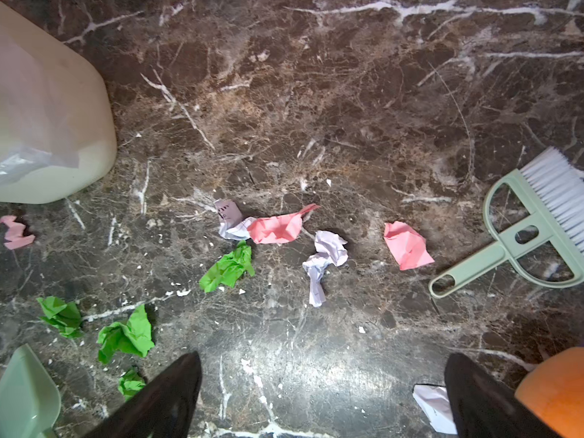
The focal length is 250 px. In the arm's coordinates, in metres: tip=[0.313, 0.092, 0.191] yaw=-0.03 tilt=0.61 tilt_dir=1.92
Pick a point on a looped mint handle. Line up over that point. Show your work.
Looped mint handle: pixel (504, 250)
Going straight down, the gripper lands at: (360, 293)
Offset right in the picture ≈ 0.137 m
Offset up in the picture ≈ 0.043 m
Picture right, in the arm's axes = (cos(yaw), sin(yaw)) = (cos(-0.03), sin(-0.03)) = (1.000, -0.030)
Picture up, in the arm's axes = (-sin(yaw), cos(yaw)) = (0.030, 1.000)
Move = offset right × picture right + offset up × picture up = 0.137 × (1.000, -0.030) + 0.043 × (0.030, 1.000) = (0.138, 0.039) m
New position = tip + move = (0.313, 0.092) + (0.138, 0.039) = (0.451, 0.131) m
Distance to move = √(0.138² + 0.039²) = 0.143 m
Lined up already (within 0.02 m)? 0.143 ≥ 0.02, so no
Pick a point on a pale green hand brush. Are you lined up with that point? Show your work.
Pale green hand brush: pixel (570, 218)
Going straight down, the gripper lands at: (360, 293)
Offset right in the picture ≈ 0.192 m
Offset up in the picture ≈ 0.070 m
Picture right, in the arm's axes = (cos(yaw), sin(yaw)) = (cos(-0.03), sin(-0.03)) = (1.000, -0.030)
Picture up, in the arm's axes = (-sin(yaw), cos(yaw)) = (0.030, 1.000)
Move = offset right × picture right + offset up × picture up = 0.192 × (1.000, -0.030) + 0.070 × (0.030, 1.000) = (0.194, 0.064) m
New position = tip + move = (0.313, 0.092) + (0.194, 0.064) = (0.507, 0.156) m
Distance to move = √(0.194² + 0.064²) = 0.204 m
Lined up (within 0.02 m)? 0.204 ≥ 0.02, so no
